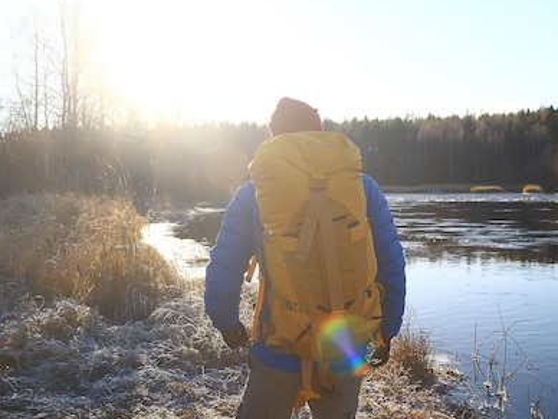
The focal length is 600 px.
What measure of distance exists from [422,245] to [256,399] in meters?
15.2

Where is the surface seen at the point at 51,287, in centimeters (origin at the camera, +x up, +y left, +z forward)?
(-90, 264, 683)

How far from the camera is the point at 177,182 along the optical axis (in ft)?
134

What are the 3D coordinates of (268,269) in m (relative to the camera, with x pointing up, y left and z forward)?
(-0.24, 0.04, 2.37)

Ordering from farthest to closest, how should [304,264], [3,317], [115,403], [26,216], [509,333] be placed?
[26,216]
[509,333]
[3,317]
[115,403]
[304,264]

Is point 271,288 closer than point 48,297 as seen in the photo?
Yes

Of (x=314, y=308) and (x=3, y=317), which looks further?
(x=3, y=317)

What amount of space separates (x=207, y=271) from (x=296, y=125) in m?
0.73

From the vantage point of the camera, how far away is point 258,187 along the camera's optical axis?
235cm

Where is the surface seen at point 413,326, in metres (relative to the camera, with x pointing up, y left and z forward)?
(-1.60, -1.84, 8.32)

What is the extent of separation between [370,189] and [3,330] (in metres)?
4.03

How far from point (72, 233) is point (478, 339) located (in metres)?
5.99

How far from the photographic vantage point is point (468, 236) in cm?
1942

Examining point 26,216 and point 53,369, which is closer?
point 53,369

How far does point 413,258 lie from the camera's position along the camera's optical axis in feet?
48.0

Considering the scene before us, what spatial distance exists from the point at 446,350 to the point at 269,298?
536 centimetres

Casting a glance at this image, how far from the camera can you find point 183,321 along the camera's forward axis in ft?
20.8

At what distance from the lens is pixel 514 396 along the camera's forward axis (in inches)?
222

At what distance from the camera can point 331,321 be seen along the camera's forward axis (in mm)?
2277

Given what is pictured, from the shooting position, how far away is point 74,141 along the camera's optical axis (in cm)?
2603

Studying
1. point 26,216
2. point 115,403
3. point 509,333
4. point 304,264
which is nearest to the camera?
point 304,264

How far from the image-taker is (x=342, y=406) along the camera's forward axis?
2.43 m

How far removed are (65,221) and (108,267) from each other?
4795mm
